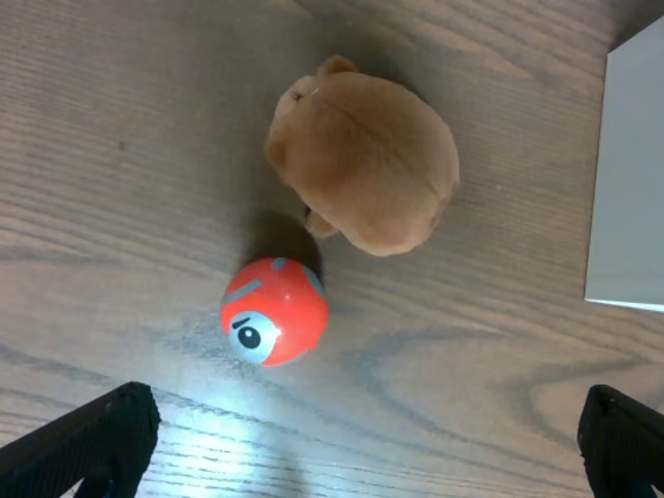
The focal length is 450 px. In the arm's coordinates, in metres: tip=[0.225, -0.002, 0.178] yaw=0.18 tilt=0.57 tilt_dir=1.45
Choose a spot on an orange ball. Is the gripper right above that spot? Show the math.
Orange ball: pixel (273, 309)
Spot straight below the gripper: (308, 336)
Gap right in the image: about -0.018 m
Gap up in the image: about 0.014 m
Image right, in the arm's axes = (cos(yaw), sin(yaw)) = (cos(0.18), sin(0.18)) = (0.984, 0.179)
Image up, in the arm's axes = (-sin(yaw), cos(yaw)) = (-0.179, 0.984)
Move = gap right * image right + gap up * image up = -0.018 * (0.984, 0.179) + 0.014 * (-0.179, 0.984) = (-0.020, 0.011) m
New position = tip + move = (0.225, -0.002) + (-0.020, 0.011) = (0.205, 0.009) m
Length of the move = sqrt((-0.020)^2 + 0.011^2) = 0.023 m
Lined up (within 0.02 m)? 0.023 >= 0.02, so no
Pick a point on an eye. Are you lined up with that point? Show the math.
Eye: pixel (255, 332)
Spot straight below the gripper: (308, 336)
Gap right in the image: about -0.026 m
Gap up in the image: about 0.003 m
Image right, in the arm's axes = (cos(yaw), sin(yaw)) = (cos(0.18), sin(0.18)) = (0.984, 0.179)
Image up, in the arm's axes = (-sin(yaw), cos(yaw)) = (-0.179, 0.984)
Move = gap right * image right + gap up * image up = -0.026 * (0.984, 0.179) + 0.003 * (-0.179, 0.984) = (-0.026, -0.002) m
New position = tip + move = (0.225, -0.002) + (-0.026, -0.002) = (0.199, -0.004) m
Length of the move = sqrt((-0.026)^2 + (-0.002)^2) = 0.026 m
Lined up (within 0.02 m)? 0.026 >= 0.02, so no
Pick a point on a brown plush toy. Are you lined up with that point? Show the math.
Brown plush toy: pixel (360, 145)
Spot straight below the gripper: (308, 336)
Gap right in the image: about 0.021 m
Gap up in the image: about 0.094 m
Image right, in the arm's axes = (cos(yaw), sin(yaw)) = (cos(0.18), sin(0.18)) = (0.984, 0.179)
Image up, in the arm's axes = (-sin(yaw), cos(yaw)) = (-0.179, 0.984)
Move = gap right * image right + gap up * image up = 0.021 * (0.984, 0.179) + 0.094 * (-0.179, 0.984) = (0.004, 0.096) m
New position = tip + move = (0.225, -0.002) + (0.004, 0.096) = (0.229, 0.094) m
Length of the move = sqrt(0.004^2 + 0.096^2) = 0.096 m
Lined up (within 0.02 m)? 0.096 >= 0.02, so no
